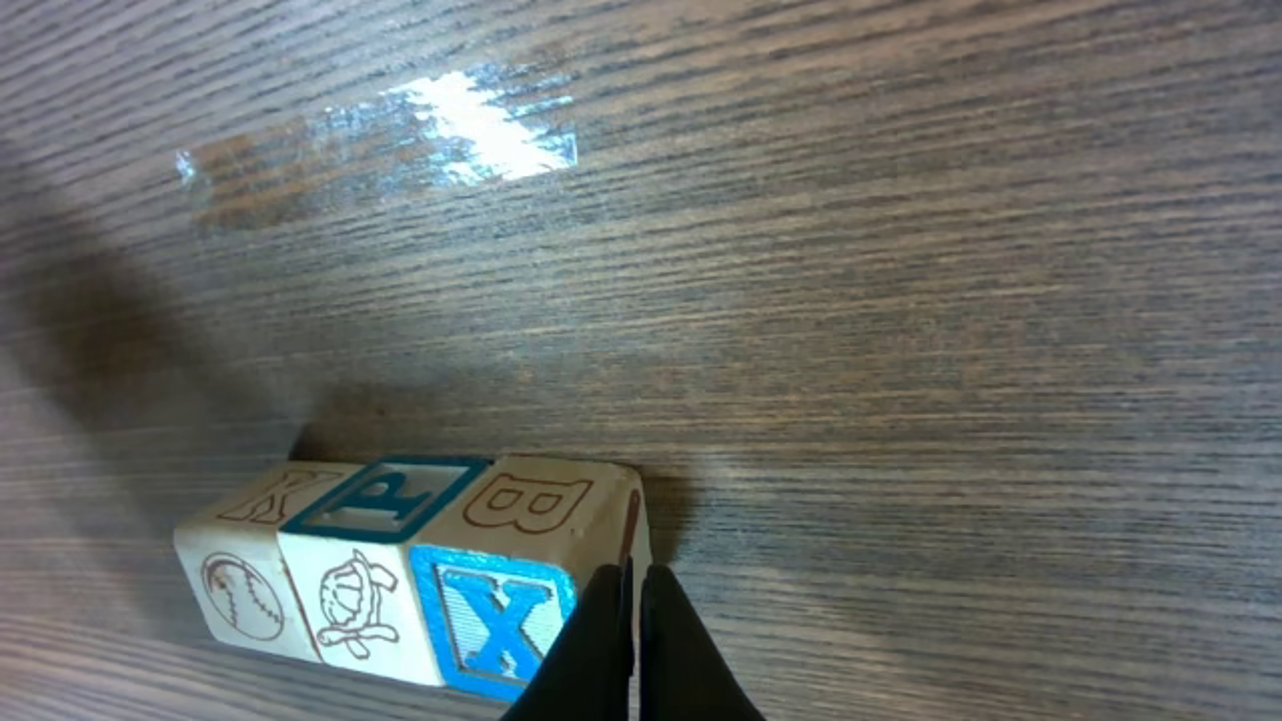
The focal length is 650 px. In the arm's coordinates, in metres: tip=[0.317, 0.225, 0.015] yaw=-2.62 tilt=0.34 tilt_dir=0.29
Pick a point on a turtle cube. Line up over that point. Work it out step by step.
Turtle cube: at (345, 539)
Going straight down, the gripper lands at: (681, 505)
Error right in the image ≈ -0.050 m
Error up in the image ≈ 0.000 m
Image right, in the arm's axes = (cos(yaw), sin(yaw)) = (cos(-2.62), sin(-2.62)) = (-0.867, -0.498)
Image up, in the arm's axes = (-sin(yaw), cos(yaw)) = (0.498, -0.867)
Move = error right * image right + error up * image up = -0.050 * (-0.867, -0.498) + 0.000 * (0.498, -0.867) = (0.043, 0.025) m
Goal = tip + move = (0.317, 0.225) + (0.043, 0.025) = (0.360, 0.250) m
Length of the move = sqrt(0.043^2 + 0.025^2) = 0.050 m
Already lined up (within 0.02 m)? 0.050 >= 0.02, so no
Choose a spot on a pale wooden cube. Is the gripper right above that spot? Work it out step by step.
Pale wooden cube: at (225, 539)
Going straight down, the gripper lands at: (681, 505)
Error right in the image ≈ -0.078 m
Error up in the image ≈ -0.007 m
Image right, in the arm's axes = (cos(yaw), sin(yaw)) = (cos(-2.62), sin(-2.62)) = (-0.867, -0.498)
Image up, in the arm's axes = (-sin(yaw), cos(yaw)) = (0.498, -0.867)
Move = error right * image right + error up * image up = -0.078 * (-0.867, -0.498) + (-0.007) * (0.498, -0.867) = (0.064, 0.045) m
Goal = tip + move = (0.317, 0.225) + (0.064, 0.045) = (0.381, 0.270) m
Length of the move = sqrt(0.064^2 + 0.045^2) = 0.078 m
Lined up (within 0.02 m)? 0.078 >= 0.02, so no
